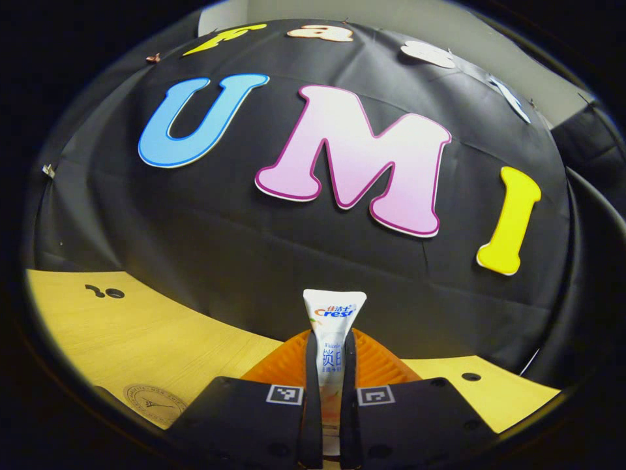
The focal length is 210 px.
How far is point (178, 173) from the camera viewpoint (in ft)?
1.206

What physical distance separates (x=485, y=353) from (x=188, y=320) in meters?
0.811

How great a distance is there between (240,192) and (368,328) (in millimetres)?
395

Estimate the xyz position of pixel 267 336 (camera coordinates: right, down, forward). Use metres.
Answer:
(-0.109, 0.259, 0.416)

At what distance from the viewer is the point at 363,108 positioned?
1.161ft

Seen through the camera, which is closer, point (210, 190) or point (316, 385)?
point (316, 385)

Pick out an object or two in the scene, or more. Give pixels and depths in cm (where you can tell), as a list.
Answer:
- coaster (153, 399)
- toothpaste (333, 333): 12.2 cm

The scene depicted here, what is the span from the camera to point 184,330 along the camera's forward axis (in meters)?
0.336

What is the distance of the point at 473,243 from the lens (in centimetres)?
35.3

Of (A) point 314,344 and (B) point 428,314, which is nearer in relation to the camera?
(A) point 314,344

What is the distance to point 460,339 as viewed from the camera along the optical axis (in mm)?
362

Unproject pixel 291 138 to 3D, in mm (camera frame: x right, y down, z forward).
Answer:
(-45, -207, 357)

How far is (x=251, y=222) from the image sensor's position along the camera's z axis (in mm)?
378

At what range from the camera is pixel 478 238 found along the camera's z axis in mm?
352

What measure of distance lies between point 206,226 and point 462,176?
1.817 ft

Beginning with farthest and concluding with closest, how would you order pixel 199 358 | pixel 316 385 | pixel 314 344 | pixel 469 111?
pixel 469 111 → pixel 199 358 → pixel 314 344 → pixel 316 385

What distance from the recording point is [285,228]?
374 millimetres

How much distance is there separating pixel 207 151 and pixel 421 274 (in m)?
0.515
